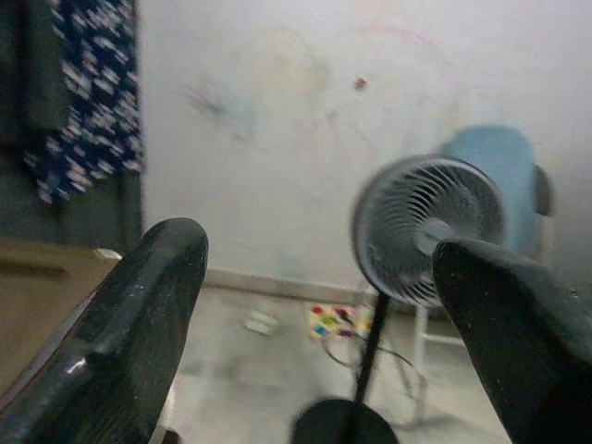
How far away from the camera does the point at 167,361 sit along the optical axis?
7.6 centimetres

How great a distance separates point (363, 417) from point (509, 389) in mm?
1065

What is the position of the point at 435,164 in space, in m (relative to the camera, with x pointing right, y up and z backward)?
(0.226, 0.096, -0.608)

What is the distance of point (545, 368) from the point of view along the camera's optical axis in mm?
61

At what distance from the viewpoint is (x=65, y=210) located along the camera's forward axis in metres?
0.993

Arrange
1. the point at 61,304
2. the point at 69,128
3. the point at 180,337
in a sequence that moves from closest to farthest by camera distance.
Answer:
the point at 180,337, the point at 61,304, the point at 69,128

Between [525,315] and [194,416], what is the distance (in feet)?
3.565

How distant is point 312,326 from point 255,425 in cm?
44.1

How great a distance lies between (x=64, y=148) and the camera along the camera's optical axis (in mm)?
867

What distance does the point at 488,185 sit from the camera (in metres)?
0.618

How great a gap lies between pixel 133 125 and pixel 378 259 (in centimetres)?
82.3

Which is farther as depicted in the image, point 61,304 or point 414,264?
point 414,264

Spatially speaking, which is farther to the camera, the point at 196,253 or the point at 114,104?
the point at 114,104

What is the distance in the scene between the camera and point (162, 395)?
76mm

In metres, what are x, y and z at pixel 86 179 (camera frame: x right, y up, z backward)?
(-0.535, 0.110, -0.949)

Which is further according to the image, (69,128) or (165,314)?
(69,128)

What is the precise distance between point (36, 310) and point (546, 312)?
352mm

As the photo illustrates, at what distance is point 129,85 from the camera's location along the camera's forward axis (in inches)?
40.84

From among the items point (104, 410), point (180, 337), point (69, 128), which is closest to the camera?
point (104, 410)

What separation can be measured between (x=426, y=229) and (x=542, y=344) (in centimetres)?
58.8

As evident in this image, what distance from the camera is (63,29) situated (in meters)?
0.814

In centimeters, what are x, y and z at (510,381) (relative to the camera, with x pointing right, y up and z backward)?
(4.1, -3.0, -7.1)

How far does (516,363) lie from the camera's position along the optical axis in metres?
0.069
